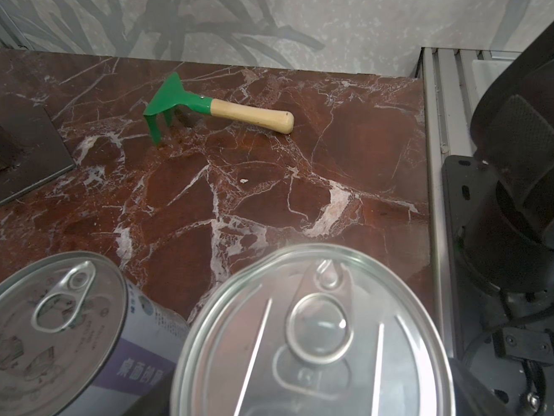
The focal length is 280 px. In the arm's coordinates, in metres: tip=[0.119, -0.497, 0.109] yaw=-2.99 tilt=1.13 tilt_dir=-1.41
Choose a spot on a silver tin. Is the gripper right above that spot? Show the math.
Silver tin: pixel (33, 380)
Going straight down, the gripper lands at: (316, 373)
Offset right in the picture ~ -0.118 m
Offset up in the picture ~ 0.003 m
Picture right, in the arm's axes = (cos(yaw), sin(yaw)) = (cos(-2.99), sin(-2.99)) = (-0.989, -0.151)
Picture up, in the arm's axes = (-sin(yaw), cos(yaw)) = (0.151, -0.989)
Move = offset right * picture right + offset up * picture up = -0.118 * (-0.989, -0.151) + 0.003 * (0.151, -0.989) = (0.117, 0.015) m
New position = tip + move = (0.119, -0.497) + (0.117, 0.015) = (0.236, -0.482) m
Distance to move = sqrt(0.117**2 + 0.015**2) = 0.118 m
Lined up (within 0.02 m)? 0.118 >= 0.02, so no
